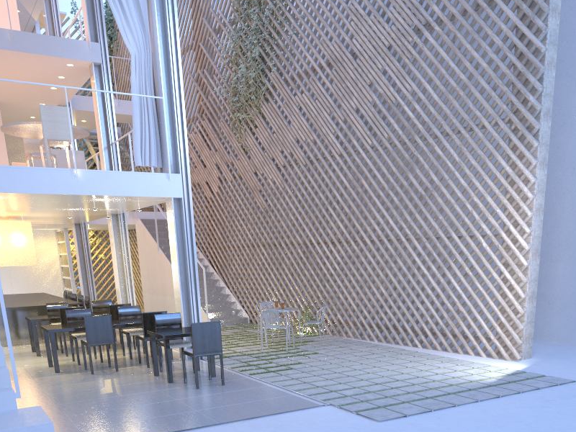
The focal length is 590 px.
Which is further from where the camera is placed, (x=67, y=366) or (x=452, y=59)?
(x=452, y=59)

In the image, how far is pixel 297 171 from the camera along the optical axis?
655 cm

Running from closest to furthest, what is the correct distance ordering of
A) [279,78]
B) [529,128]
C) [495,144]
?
[529,128]
[495,144]
[279,78]

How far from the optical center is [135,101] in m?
4.83

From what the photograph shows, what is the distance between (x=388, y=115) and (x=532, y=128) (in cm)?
134

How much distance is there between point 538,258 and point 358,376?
1655mm

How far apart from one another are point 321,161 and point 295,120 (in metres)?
0.47

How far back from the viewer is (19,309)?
19.5 ft

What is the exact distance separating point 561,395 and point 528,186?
1.69 meters

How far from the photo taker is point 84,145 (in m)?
10.2

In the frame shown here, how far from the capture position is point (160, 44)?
4.94 m

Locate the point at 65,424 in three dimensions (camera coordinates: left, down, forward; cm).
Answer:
(115, 102, 291)

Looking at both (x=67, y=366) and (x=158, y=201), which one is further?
(x=158, y=201)

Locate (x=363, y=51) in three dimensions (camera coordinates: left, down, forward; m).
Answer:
(-0.65, -1.29, 5.79)

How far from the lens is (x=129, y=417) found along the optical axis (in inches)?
118

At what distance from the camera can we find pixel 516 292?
4444 millimetres

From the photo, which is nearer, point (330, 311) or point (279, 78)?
point (330, 311)

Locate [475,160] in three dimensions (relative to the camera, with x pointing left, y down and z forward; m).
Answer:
(-1.39, -0.38, 4.76)

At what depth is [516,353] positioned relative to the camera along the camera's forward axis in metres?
4.29

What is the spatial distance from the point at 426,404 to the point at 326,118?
362 centimetres

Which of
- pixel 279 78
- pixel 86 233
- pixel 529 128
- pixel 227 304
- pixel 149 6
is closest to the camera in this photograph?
pixel 529 128

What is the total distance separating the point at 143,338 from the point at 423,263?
239 centimetres

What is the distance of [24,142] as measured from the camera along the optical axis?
537 cm
